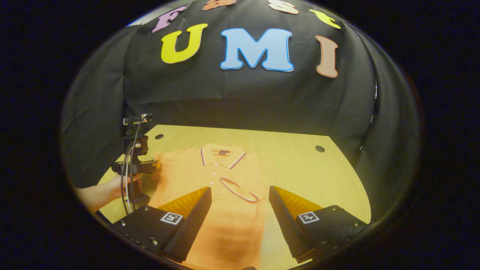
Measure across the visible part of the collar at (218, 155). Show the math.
Actual span ~ 15.0 cm
Edge pixels: (201, 153), (241, 158)
Span in the image = sqrt((241 - 201)**2 + (158 - 153)**2) = 40 px
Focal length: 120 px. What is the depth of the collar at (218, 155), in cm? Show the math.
Distance = focal length * actual span / span in the image = 120 * 15.0 / 40 = 45.0 cm
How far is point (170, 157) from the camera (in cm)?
41.1
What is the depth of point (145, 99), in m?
0.575
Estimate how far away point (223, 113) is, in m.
0.595
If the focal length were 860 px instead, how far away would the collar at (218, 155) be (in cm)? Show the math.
Distance = focal length * actual span / span in the image = 860 * 15.0 / 40 = 322.5 cm
